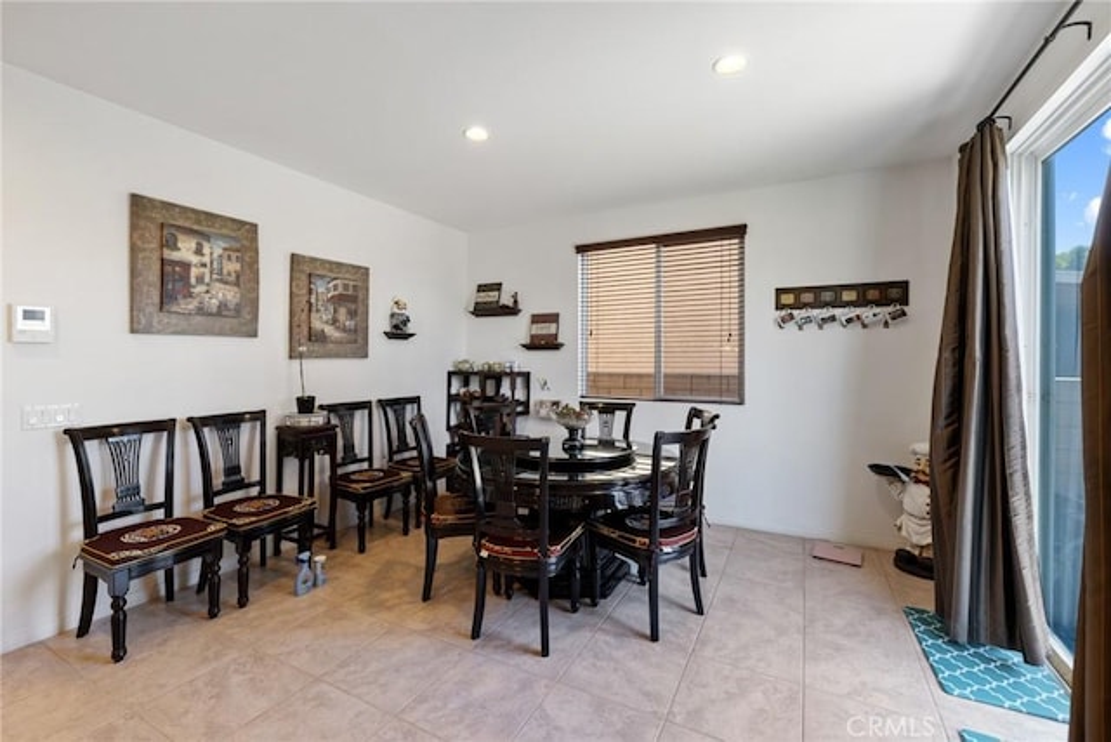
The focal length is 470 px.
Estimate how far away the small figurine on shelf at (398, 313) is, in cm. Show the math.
Edges: (401, 298), (398, 332)
Physical size ≈ 30.7 cm
Apparent size = √((401 − 398)² + (332 − 298)²) = 34 px
Distance from the camera = focal length × physical size / apparent size = 470 × 30.7 / 34 = 424.4 cm
